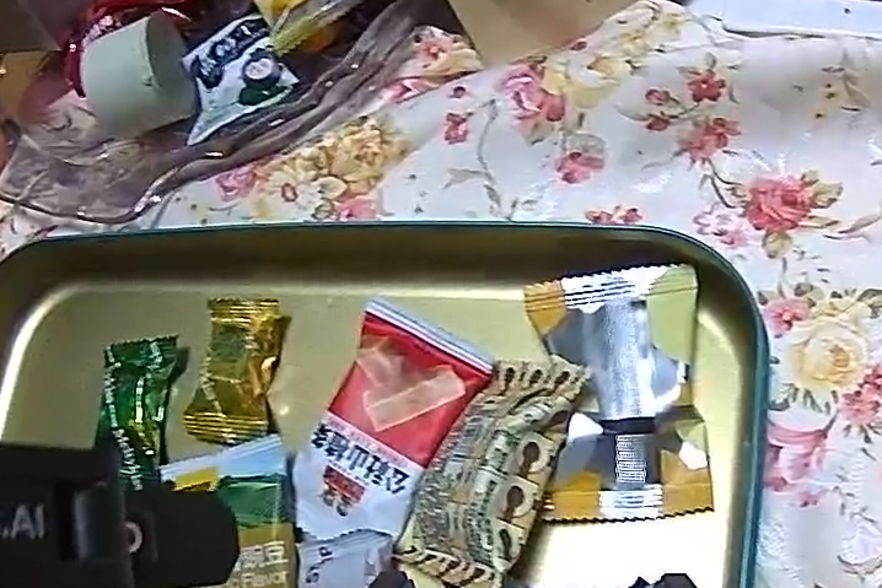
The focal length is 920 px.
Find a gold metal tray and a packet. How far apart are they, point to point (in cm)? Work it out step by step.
Gold metal tray: at (27, 370), depth ≈ 33.2 cm
Packet: at (409, 381), depth ≈ 27.8 cm
Offset across the image ≈ 16.9 cm
Depth offset = 33.2 − 27.8 = 5.4 cm
Straight-line distance = √(offset across the image² + depth offset²) = √(16.9² + 5.4²) = 17.7 cm
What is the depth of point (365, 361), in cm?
28.1
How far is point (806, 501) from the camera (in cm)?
24.7
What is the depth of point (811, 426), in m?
0.26
